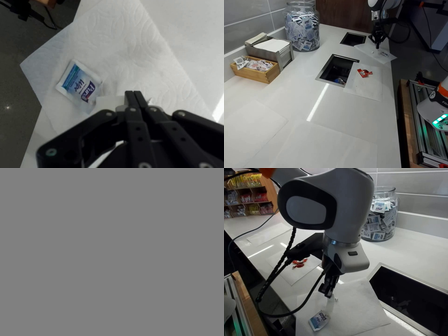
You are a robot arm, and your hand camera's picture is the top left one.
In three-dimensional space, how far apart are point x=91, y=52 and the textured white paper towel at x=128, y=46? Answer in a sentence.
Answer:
Taking depth into account, point x=91, y=52 and the textured white paper towel at x=128, y=46 are 1.8 inches apart.
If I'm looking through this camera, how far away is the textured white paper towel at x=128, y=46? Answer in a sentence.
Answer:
Seen from the camera, the textured white paper towel at x=128, y=46 lies at a depth of 8.3 inches.
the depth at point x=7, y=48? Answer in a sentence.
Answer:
The picture puts point x=7, y=48 at a depth of 47.9 inches.
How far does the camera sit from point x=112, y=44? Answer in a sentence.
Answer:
The range from the camera to point x=112, y=44 is 8.4 inches.
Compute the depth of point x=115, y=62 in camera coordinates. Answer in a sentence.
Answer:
In camera coordinates, point x=115, y=62 has a depth of 8.4 inches.
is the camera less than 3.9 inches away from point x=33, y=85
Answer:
No
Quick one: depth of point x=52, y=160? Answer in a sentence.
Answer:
Along the camera's viewing axis, point x=52, y=160 is 3.1 inches out.
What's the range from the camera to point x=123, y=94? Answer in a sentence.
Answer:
In this image, the depth of point x=123, y=94 is roughly 8.5 inches.
